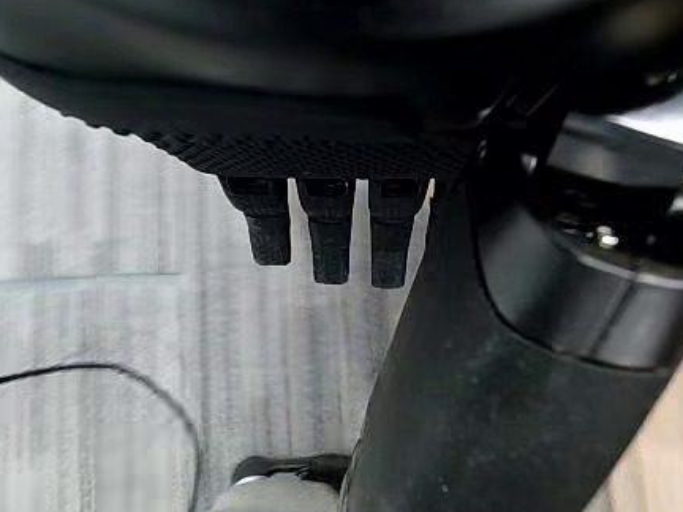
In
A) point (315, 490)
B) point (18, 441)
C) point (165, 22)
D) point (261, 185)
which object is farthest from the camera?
point (18, 441)

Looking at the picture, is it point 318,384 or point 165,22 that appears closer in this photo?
point 165,22

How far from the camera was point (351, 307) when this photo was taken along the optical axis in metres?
0.575

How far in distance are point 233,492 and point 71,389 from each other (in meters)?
0.243

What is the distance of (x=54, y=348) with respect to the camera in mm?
562

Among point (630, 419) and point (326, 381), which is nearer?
point (630, 419)

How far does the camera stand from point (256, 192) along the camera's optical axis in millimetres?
124

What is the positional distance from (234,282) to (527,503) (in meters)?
0.533

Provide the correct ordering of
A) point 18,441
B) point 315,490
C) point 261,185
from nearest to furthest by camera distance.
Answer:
point 261,185 < point 315,490 < point 18,441

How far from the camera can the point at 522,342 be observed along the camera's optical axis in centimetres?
5.7

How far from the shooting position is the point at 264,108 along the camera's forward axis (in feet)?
0.196

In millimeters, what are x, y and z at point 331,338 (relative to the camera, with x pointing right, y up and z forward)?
(-12, -99, 569)

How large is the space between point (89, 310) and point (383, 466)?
0.575 metres

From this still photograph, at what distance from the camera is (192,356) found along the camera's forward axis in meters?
0.563

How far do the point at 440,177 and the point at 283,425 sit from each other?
1.711 ft

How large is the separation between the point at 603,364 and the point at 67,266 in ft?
2.063

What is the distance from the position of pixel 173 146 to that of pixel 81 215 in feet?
1.905

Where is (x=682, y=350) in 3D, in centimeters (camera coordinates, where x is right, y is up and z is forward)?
(4.2, -1.1, 5.6)

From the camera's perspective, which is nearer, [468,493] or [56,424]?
[468,493]

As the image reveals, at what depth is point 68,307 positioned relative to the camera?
1.872 feet

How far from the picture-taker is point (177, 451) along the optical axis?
54.6cm

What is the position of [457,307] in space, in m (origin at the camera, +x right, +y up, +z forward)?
(0.016, -0.007, 0.063)

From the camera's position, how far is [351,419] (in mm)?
556
